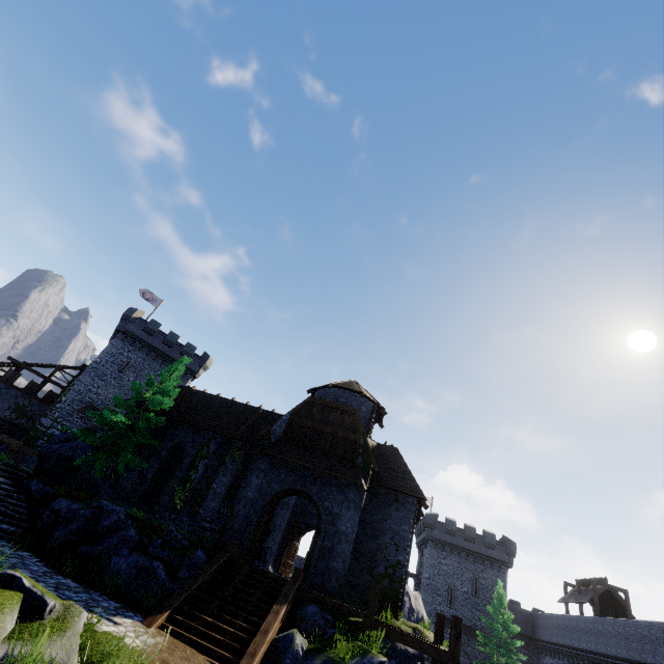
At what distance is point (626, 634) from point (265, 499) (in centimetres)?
3320

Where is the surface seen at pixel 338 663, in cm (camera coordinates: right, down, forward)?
(20, 983, 984)

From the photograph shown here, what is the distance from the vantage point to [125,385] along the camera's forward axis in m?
37.7

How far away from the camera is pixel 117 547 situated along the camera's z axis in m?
12.3

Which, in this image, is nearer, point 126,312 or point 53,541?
point 53,541

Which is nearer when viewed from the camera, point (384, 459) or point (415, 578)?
point (384, 459)

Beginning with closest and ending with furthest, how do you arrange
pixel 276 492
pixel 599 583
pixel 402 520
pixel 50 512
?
pixel 50 512 < pixel 276 492 < pixel 402 520 < pixel 599 583

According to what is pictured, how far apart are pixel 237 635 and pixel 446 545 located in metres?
43.9

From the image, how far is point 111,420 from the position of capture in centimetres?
1952

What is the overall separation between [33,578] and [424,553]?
49.5m

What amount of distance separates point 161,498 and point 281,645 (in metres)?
13.7

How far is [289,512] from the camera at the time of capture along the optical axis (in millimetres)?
24859

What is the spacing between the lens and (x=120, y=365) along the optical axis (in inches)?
1496

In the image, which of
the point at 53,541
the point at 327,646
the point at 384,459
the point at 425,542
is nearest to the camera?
the point at 327,646

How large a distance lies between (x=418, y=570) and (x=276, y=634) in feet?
154

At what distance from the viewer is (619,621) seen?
27891 millimetres

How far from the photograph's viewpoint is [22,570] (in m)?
9.63

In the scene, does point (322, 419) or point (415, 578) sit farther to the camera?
point (415, 578)

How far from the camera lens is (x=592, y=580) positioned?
3353 cm

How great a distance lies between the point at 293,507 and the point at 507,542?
34642mm

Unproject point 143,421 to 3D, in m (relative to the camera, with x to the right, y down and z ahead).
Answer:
(-12.05, 5.74, 21.25)

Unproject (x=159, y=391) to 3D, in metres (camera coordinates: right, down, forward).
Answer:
(-11.24, 3.88, 21.59)

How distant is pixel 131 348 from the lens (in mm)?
39188
